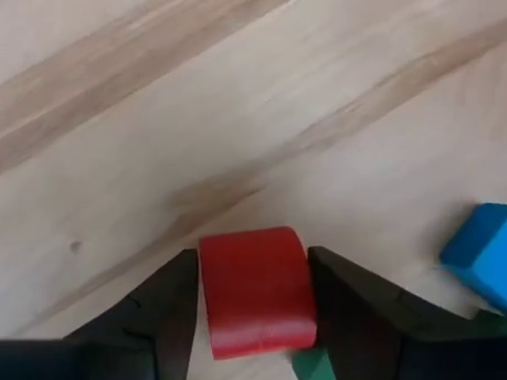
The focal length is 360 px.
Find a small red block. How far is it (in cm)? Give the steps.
Pixel: (256, 291)
Edges: (249, 231), (267, 351)
Span in pixels = √((267 − 249)² + (351 − 231)²) = 121 px
Actual span ≈ 3.2 cm
Depth = focal length × actual span / span in pixels = 360 × 3.2 / 121 = 9.5 cm
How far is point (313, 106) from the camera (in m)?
0.11
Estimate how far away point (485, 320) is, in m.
0.11
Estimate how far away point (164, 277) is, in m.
0.08
